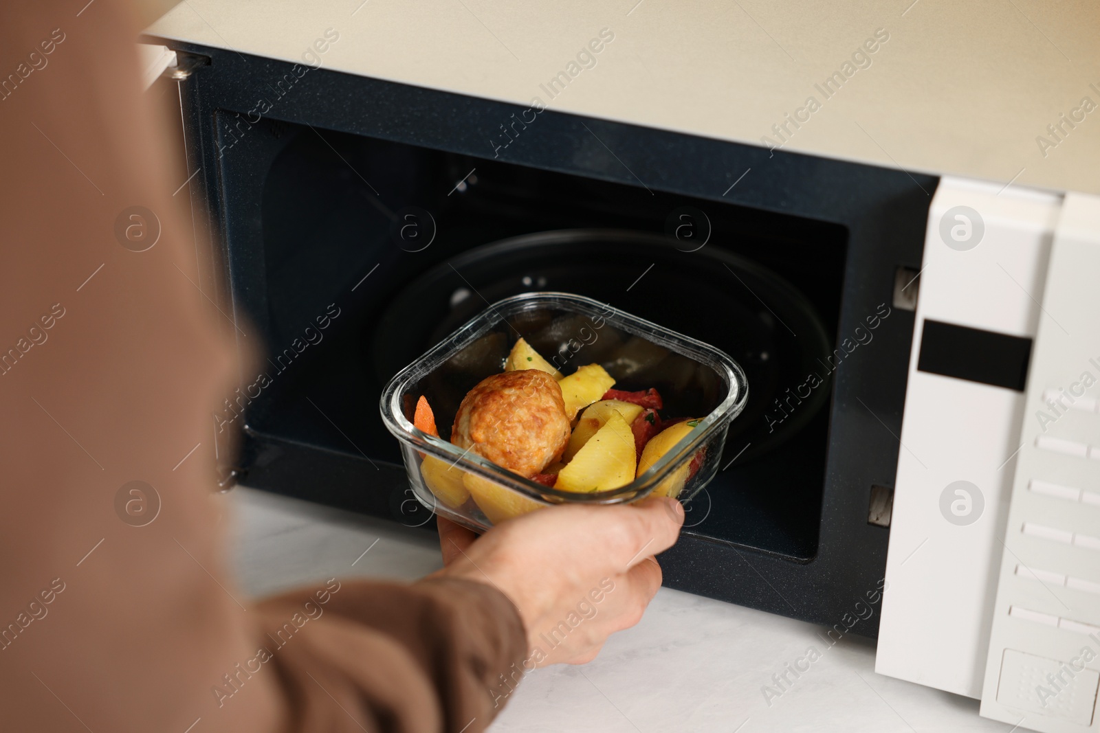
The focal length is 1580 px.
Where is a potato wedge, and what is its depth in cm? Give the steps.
Location: (498, 499)
Edges: (462, 481), (544, 508)
Size in the image = sqrt((544 - 462)^2 + (508 - 481)^2) = 86 px
Real size ≈ 4.1 cm
Depth = focal length * real size / size in the image = 1580 * 4.1 / 86 = 75.3 cm
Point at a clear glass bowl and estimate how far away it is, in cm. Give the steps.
Location: (566, 348)
Edges: (388, 424), (744, 375)
Size in the image = sqrt((744 - 388)^2 + (424 - 375)^2) = 359 px
Real size ≈ 19.0 cm
Depth = focal length * real size / size in the image = 1580 * 19.0 / 359 = 83.6 cm
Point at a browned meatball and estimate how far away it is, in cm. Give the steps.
Location: (514, 421)
Edges: (454, 418), (569, 423)
Size in the image = sqrt((569 - 454)^2 + (423 - 418)^2) = 115 px
Real size ≈ 5.5 cm
Depth = focal length * real size / size in the image = 1580 * 5.5 / 115 = 75.6 cm
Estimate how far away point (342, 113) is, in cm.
75.3
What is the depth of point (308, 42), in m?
0.765
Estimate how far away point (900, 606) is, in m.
0.741
